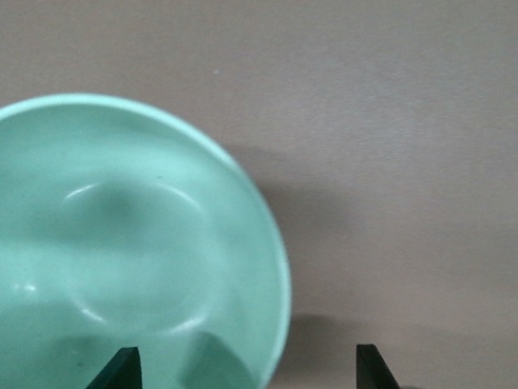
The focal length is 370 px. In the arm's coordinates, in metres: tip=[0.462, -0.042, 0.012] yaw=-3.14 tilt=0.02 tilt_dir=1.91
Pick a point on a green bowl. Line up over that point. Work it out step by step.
Green bowl: pixel (109, 257)
Going straight down, the gripper lands at: (249, 353)
Offset right in the image ≈ -0.063 m
Offset up in the image ≈ 0.042 m
Image right, in the arm's axes = (cos(yaw), sin(yaw)) = (cos(-3.14), sin(-3.14)) = (-1.000, -0.002)
Image up, in the arm's axes = (-sin(yaw), cos(yaw)) = (0.002, -1.000)
Move = offset right × image right + offset up × image up = -0.063 × (-1.000, -0.002) + 0.042 × (0.002, -1.000) = (0.063, -0.042) m
New position = tip + move = (0.462, -0.042) + (0.063, -0.042) = (0.525, -0.084) m
Distance to move = √(0.063² + (-0.042)²) = 0.076 m
Lined up already (within 0.02 m)? 0.076 ≥ 0.02, so no
